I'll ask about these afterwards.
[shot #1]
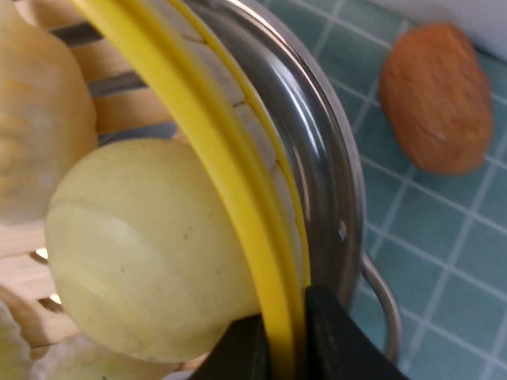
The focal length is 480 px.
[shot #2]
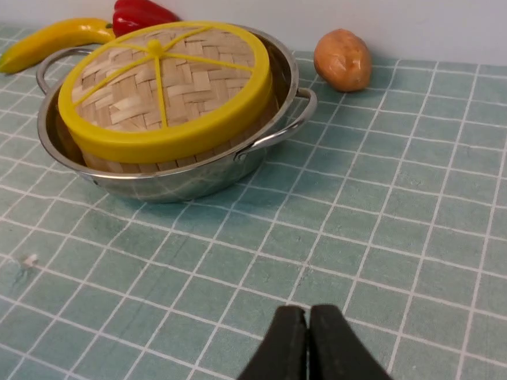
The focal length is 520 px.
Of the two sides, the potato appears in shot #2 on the right.
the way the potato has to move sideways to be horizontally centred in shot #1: left.
